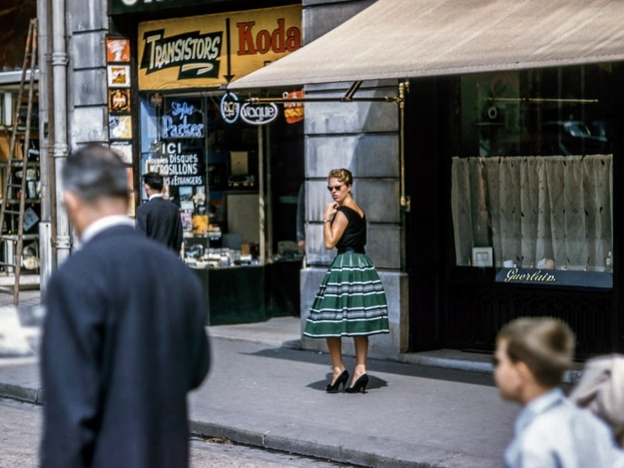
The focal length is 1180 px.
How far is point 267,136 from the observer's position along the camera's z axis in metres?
13.6

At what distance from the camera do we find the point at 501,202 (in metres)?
11.0

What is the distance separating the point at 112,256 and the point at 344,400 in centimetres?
590

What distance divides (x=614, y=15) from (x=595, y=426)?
18.0ft

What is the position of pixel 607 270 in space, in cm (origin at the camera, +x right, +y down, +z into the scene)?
(259, 32, 1033)

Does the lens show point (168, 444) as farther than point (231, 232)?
No

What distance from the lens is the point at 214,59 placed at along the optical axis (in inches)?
513

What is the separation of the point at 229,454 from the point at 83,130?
7.00m

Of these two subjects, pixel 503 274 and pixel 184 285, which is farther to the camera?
pixel 503 274

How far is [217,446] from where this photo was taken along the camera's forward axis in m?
8.32

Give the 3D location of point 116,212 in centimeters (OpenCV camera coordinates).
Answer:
(-62, -7, 378)

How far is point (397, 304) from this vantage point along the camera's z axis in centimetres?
1105

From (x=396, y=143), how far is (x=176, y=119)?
3713 mm

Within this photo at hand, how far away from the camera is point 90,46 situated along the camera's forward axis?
45.7 ft

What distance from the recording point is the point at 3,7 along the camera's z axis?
15953 mm

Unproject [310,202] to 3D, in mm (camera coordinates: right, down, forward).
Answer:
(-10, -316, 11720)

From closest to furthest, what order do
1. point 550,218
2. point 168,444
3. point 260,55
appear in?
point 168,444
point 550,218
point 260,55

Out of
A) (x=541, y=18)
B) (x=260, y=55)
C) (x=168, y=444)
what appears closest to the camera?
(x=168, y=444)

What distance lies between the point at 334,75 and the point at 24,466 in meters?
3.67

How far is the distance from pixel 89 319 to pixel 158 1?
33.3ft

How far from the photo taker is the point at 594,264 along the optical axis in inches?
409

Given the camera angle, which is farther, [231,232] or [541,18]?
[231,232]

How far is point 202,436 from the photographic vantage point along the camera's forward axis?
28.4ft
